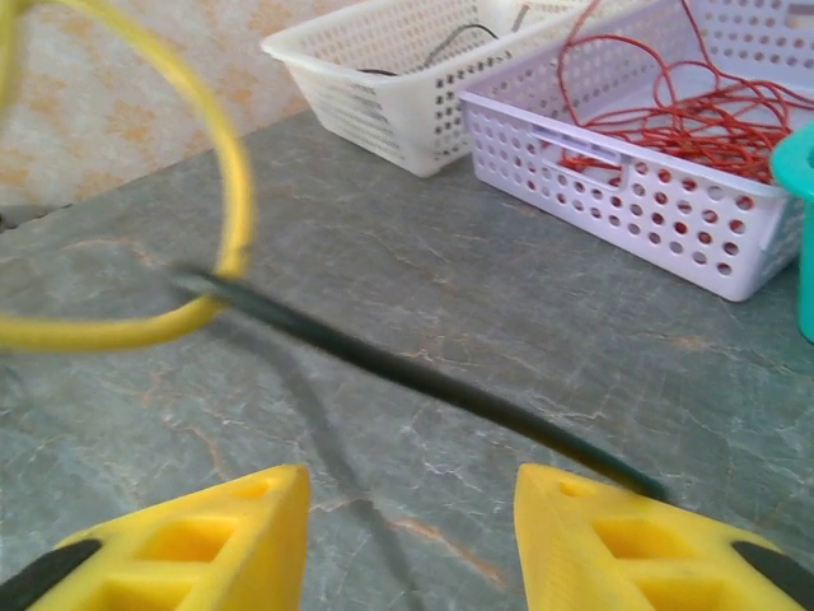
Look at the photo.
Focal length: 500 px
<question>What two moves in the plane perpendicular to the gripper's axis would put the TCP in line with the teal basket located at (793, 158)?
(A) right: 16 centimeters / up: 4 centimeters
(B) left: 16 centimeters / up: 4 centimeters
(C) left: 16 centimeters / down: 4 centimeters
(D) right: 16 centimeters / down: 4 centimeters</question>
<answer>A</answer>
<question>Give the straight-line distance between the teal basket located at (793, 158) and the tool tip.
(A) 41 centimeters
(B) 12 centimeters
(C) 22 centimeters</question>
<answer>C</answer>
